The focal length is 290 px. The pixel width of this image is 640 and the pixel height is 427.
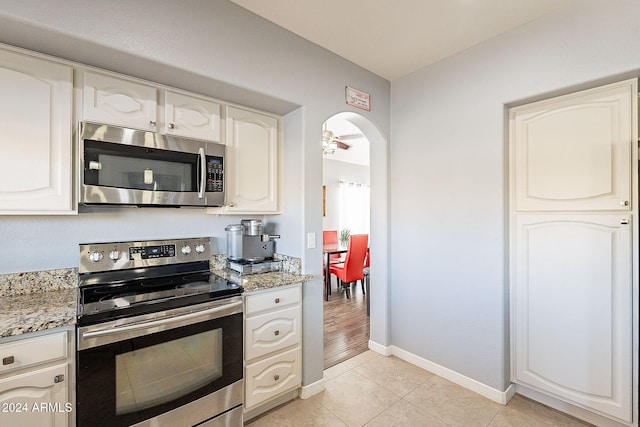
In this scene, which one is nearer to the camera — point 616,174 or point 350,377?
point 616,174

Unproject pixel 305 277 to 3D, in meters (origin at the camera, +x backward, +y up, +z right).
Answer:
(-2.19, -0.48, -0.11)

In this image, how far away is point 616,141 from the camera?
176 cm

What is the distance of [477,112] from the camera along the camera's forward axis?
2270mm

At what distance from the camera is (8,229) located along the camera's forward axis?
1635 mm

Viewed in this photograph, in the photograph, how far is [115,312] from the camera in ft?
4.56

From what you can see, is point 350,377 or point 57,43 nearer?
point 57,43

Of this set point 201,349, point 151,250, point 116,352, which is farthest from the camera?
point 151,250

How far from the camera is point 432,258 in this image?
8.41 ft

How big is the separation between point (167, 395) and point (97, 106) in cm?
162

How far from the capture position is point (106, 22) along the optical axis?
1.46m

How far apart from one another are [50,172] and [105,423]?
1.27 meters

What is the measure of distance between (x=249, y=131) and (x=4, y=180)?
1.36 meters

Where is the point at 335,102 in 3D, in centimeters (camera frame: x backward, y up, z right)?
(-243, 91, 13)

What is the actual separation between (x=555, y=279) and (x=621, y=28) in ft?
5.07

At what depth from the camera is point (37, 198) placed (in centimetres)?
150

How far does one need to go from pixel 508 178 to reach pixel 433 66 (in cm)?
116

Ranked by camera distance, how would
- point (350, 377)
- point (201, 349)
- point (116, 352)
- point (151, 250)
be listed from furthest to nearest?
point (350, 377) → point (151, 250) → point (201, 349) → point (116, 352)

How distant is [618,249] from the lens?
1.77 meters

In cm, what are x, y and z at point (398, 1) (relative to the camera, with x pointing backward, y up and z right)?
(-184, 132, 49)

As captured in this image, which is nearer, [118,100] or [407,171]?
[118,100]

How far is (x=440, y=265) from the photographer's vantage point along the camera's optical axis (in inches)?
98.7

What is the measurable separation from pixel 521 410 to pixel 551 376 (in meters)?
0.32
